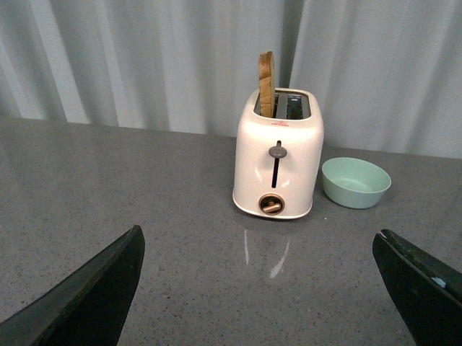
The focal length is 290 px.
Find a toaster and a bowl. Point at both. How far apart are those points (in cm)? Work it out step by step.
Toaster: at (279, 147), depth ≈ 37.6 cm
Bowl: at (355, 183), depth ≈ 57.3 cm
Gap in the image plane ≈ 19.2 cm
Depth gap = 57.3 - 37.6 = 19.7 cm
Distance = sqrt(gap in the image plane^2 + depth gap^2) = sqrt(19.2^2 + 19.7^2) = 27.5 cm
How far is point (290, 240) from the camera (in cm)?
43.3
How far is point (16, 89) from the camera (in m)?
0.77
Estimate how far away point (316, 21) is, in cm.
56.7
